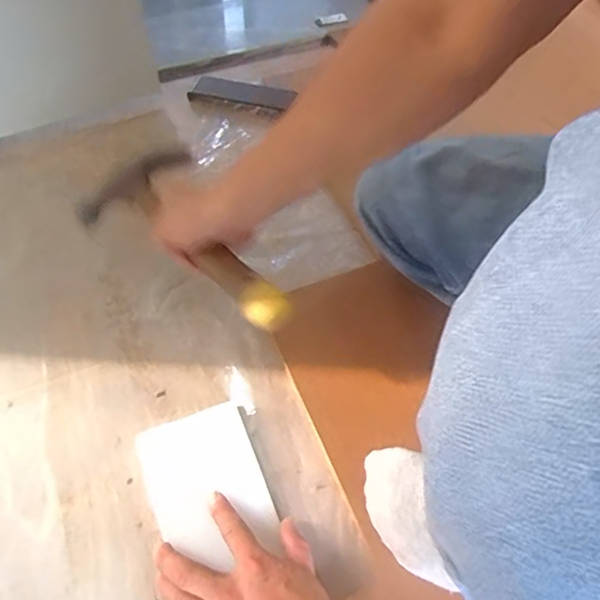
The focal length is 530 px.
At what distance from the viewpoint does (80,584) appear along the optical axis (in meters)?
0.475

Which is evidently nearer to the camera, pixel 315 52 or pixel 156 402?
pixel 156 402

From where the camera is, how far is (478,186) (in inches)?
19.59

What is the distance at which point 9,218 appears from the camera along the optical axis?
0.732m

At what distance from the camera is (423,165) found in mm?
519

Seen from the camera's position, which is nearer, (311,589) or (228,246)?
(311,589)

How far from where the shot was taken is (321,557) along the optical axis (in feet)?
1.602

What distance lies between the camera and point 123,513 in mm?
509

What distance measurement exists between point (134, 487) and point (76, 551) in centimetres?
7.0

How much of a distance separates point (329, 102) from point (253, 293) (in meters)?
0.182

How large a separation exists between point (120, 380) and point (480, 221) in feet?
1.331

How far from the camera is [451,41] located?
367 millimetres

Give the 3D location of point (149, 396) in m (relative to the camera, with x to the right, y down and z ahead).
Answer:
(-0.162, 0.103, 0.579)

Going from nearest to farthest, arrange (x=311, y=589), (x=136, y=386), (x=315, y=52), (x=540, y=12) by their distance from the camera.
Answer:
(x=540, y=12), (x=311, y=589), (x=136, y=386), (x=315, y=52)

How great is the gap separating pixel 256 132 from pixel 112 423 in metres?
0.513

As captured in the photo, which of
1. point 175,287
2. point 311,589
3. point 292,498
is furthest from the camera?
point 175,287

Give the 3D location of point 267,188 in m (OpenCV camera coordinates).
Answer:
(-0.031, -0.104, 0.494)

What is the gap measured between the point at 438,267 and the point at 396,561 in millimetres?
268

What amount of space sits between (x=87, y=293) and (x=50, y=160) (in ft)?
0.890

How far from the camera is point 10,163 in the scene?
2.563ft

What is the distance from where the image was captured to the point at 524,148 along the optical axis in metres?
0.494

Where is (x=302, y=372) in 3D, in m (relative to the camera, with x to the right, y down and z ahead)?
(0.003, 0.078, 0.583)

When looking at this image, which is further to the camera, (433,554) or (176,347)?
(176,347)
